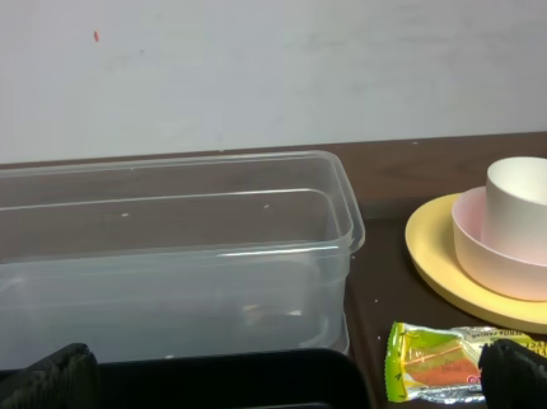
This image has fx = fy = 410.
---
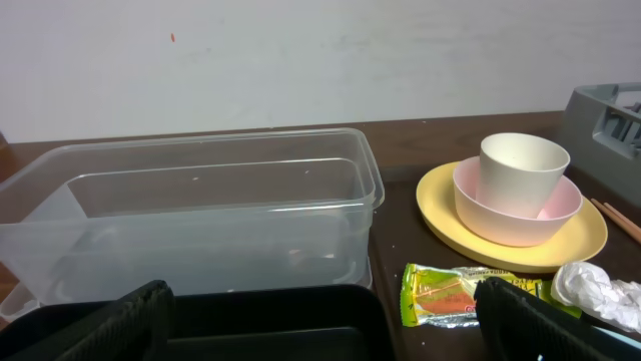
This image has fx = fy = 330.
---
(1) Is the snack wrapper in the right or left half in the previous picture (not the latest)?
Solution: Right.
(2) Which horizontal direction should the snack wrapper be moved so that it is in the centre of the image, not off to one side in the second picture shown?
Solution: Left.
